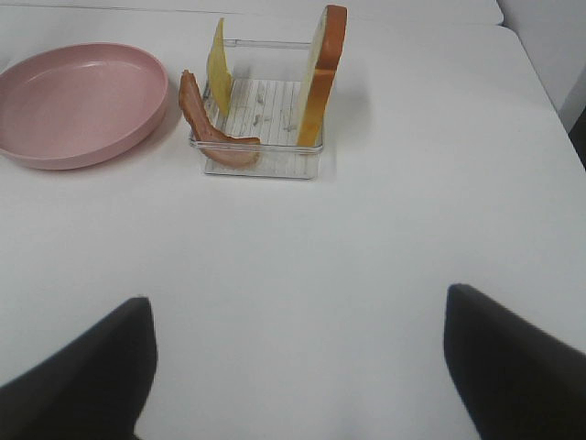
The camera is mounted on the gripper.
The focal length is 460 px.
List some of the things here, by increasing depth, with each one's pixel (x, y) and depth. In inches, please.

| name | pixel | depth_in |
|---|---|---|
| brown sausage | [190, 103] | 17.3 |
| pink plate | [83, 104] | 21.5 |

